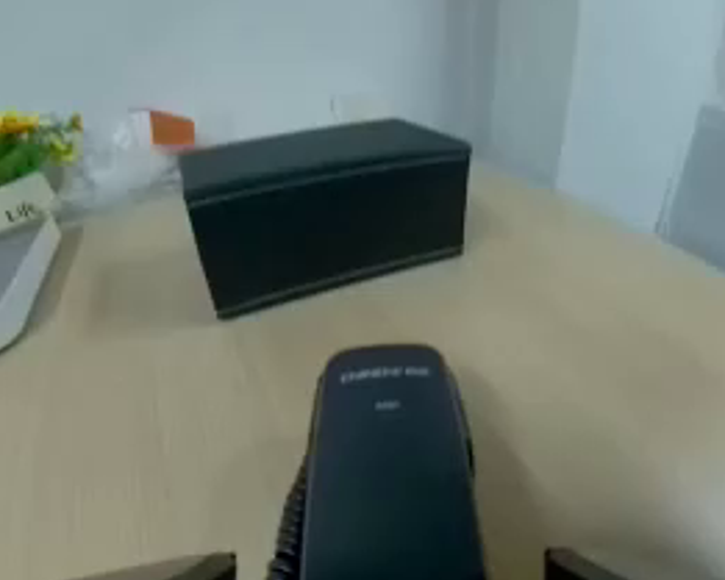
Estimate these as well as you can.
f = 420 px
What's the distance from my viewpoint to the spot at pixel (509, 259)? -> Looks like 34.9 cm.
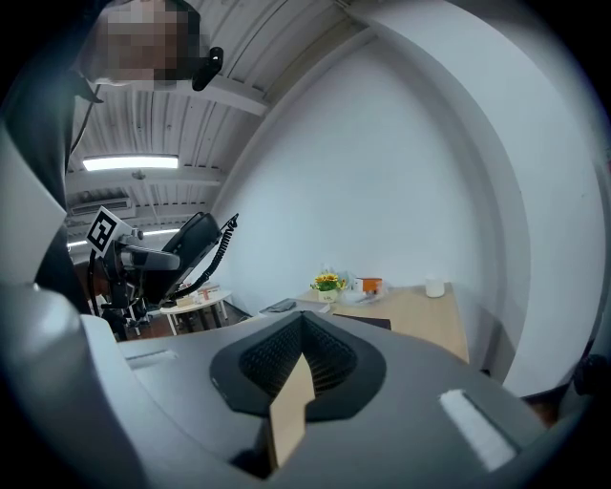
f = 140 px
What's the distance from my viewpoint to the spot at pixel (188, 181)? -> Looks like 175.9 cm.
